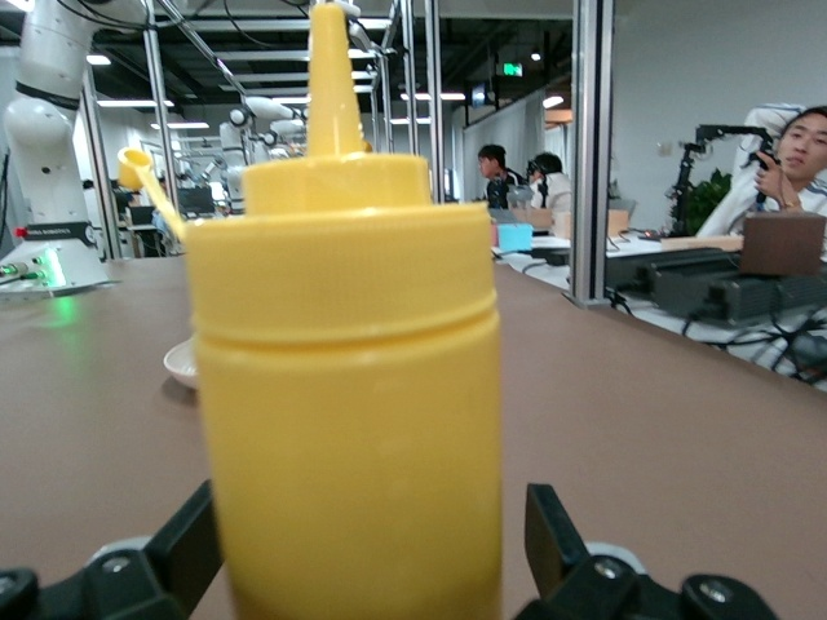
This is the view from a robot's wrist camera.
Prompt: If you counted objects on each side of the photo's vertical midline, which side's count, right or left, would include the white plate at [178, 361]?
Response: left

Prompt: Suppose a robot drags the white plate at [178, 361] a little to the right. Relative to the image, is that away from the centre or toward the centre?
Response: toward the centre

